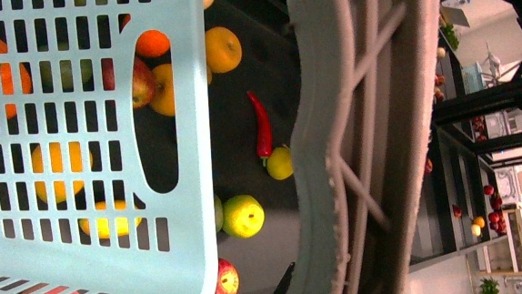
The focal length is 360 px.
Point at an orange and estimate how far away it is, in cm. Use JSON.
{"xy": [223, 45], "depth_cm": 62.0}
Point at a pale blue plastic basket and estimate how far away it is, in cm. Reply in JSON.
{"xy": [160, 278], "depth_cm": 24.2}
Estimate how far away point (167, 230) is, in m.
0.249
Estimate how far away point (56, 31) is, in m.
0.243
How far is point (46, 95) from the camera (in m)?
0.248
